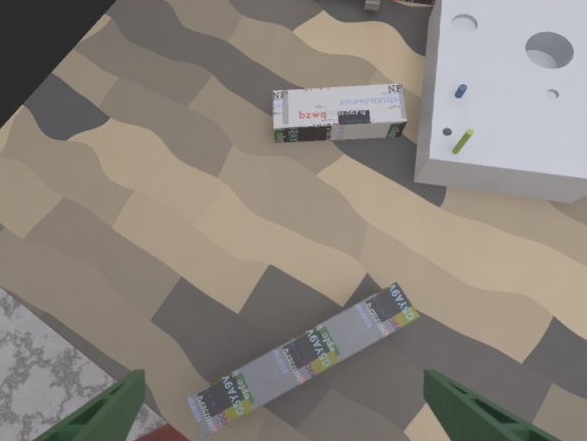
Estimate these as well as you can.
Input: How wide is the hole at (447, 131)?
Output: around 0.3 in
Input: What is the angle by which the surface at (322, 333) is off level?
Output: around 0°
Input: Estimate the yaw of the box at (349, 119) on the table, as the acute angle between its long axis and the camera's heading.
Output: around 87°
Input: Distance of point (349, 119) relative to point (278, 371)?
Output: around 8.2 in
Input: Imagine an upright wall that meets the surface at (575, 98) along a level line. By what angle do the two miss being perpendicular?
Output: around 0°
